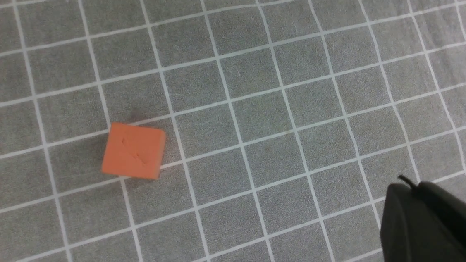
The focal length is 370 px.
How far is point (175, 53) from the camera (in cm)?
31.6
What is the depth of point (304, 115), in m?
0.331
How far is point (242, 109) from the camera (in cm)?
32.0
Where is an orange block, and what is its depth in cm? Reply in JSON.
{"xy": [137, 142], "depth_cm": 26.8}
